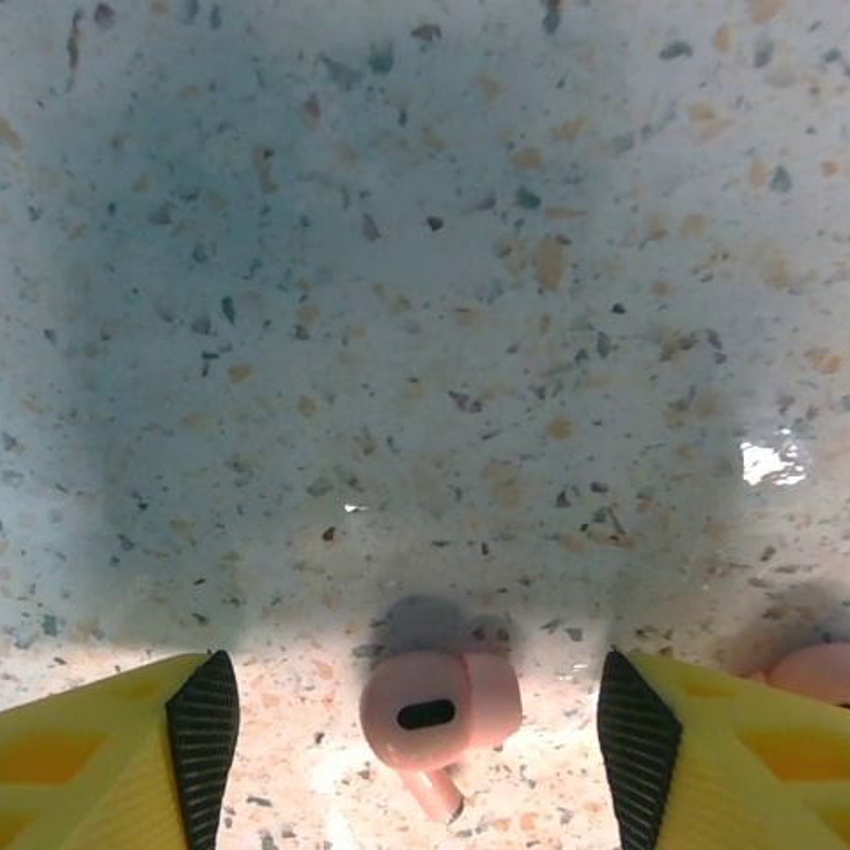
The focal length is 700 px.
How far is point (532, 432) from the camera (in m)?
0.08
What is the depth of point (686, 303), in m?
0.08
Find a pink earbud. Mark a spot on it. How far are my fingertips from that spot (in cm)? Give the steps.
Where the fingertips would meet: at (416, 689), depth ≈ 9.3 cm
Pink earbud: at (432, 707), depth ≈ 8.8 cm
Ahead = object depth − fingertip depth = 8.8 − 9.3 = -0.5 cm
Right of the fingertips ≈ 0.2 cm
Down from the fingertips ≈ 0.0 cm
Distance = √(ahead² + right² + down²) = √((-0.5)² + 0.2² + 0.0²) = 0.5 cm
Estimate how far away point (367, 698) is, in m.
0.09
